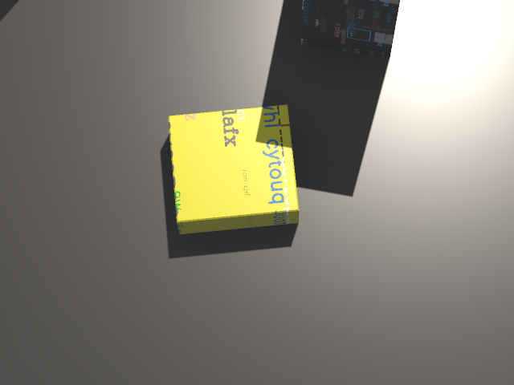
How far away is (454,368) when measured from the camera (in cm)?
93.3

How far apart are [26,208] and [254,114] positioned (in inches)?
6.24

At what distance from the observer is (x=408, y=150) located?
97.7 centimetres

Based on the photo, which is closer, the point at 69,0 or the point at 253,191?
the point at 253,191

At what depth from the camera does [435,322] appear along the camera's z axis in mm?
942

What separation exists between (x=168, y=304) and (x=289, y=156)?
4.73 inches

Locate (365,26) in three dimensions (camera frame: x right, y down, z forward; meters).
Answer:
(0.068, -0.105, 0.956)

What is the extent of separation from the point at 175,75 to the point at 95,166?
8.1 cm

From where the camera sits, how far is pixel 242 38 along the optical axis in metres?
1.004

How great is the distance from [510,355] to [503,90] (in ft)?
0.579

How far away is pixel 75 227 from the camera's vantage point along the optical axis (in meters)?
0.965

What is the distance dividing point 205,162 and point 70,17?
14.9cm

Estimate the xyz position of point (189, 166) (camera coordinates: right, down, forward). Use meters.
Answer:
(-0.042, -0.016, 0.947)

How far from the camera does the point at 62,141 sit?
0.983 meters

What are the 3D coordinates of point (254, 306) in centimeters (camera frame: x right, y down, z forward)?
(-0.2, 7.2, 94.7)

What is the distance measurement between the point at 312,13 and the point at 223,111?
0.274ft

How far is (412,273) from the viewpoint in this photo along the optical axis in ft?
3.123

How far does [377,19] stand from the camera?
94.2 cm

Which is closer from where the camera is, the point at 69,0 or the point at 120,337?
the point at 120,337

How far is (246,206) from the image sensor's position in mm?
939
